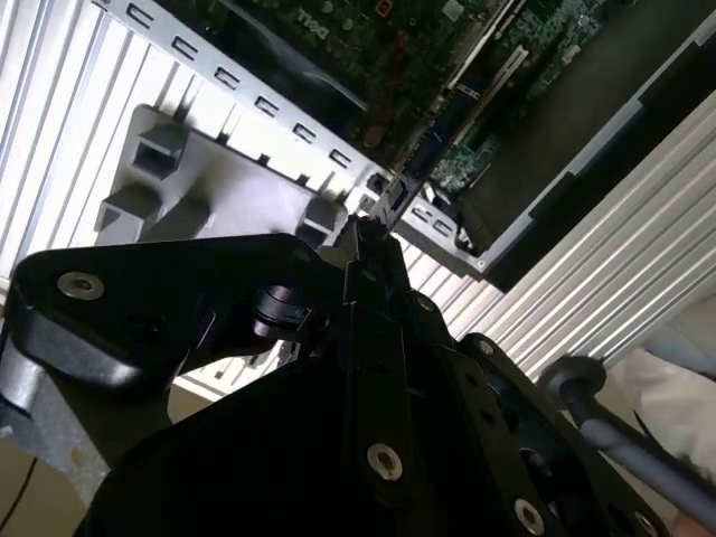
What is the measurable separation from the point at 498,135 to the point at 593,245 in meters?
0.16

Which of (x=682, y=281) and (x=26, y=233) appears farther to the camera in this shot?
(x=682, y=281)

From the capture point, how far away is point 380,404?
0.07m

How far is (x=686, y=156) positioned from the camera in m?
0.40

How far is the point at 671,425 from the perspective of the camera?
2.668 ft

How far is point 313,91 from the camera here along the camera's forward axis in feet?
0.76

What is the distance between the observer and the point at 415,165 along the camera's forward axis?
15.4cm

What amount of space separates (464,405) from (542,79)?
35.3cm

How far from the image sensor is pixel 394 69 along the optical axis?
35.4 centimetres

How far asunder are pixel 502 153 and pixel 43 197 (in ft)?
1.39

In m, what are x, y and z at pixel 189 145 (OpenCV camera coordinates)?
(-0.147, -0.107, 0.389)

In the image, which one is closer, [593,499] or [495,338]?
[593,499]

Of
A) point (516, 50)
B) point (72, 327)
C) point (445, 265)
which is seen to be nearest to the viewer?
point (72, 327)

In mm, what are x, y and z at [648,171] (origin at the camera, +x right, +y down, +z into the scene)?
(268, -88, 403)

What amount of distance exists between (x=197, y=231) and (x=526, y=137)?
0.28 m

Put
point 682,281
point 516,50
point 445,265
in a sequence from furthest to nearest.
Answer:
1. point 682,281
2. point 516,50
3. point 445,265

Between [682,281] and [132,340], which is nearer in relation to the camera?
[132,340]

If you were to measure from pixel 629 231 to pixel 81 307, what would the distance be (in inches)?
18.90

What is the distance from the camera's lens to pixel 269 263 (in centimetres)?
10.1

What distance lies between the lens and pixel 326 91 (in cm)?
23.2

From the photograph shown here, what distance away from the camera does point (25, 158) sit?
15.72 inches

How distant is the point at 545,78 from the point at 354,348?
356 millimetres

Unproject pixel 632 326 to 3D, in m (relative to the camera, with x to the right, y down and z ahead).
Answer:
(0.307, 0.065, 0.489)
